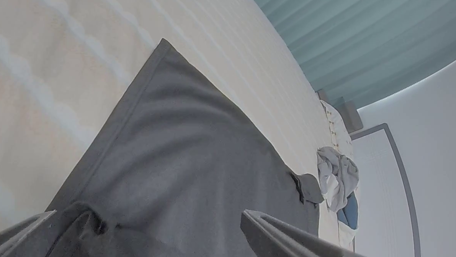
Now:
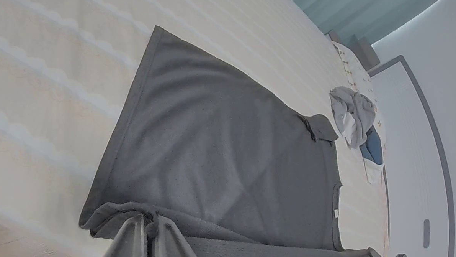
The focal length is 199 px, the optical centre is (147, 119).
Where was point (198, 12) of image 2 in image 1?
[209, 39]
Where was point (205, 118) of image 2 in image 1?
[201, 166]
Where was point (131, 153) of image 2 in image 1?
[96, 202]
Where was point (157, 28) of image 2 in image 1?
[164, 42]
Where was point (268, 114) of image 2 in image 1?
[266, 169]
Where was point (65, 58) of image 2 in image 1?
[37, 46]
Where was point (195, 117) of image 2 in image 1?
[190, 162]
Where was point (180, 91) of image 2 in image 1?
[177, 125]
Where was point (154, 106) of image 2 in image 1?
[141, 139]
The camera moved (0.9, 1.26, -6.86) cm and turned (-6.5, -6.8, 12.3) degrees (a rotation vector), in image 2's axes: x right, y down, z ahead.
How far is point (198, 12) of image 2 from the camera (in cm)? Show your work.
Same point in image 1: (209, 39)
Lens distortion: too large to triangulate
Depth by eye ≈ 38.7 cm
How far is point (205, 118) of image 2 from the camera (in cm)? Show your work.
Same point in image 1: (201, 166)
Lens distortion: small
With the camera's turn undone = (201, 166) rotated by (6.5, 6.8, -12.3) degrees = (233, 129)
Shift in x = 233 - 205 = 28 px
Pixels from centre = 233 - 147 = 86 px
Depth = (focal length * move right - pixels from centre * move ahead) / shift = (199 * 0.9 - 86 * (-6.86)) / 28 = (179.1 - (-589.96)) / 28 = 769.06 / 28 = 27.5 cm
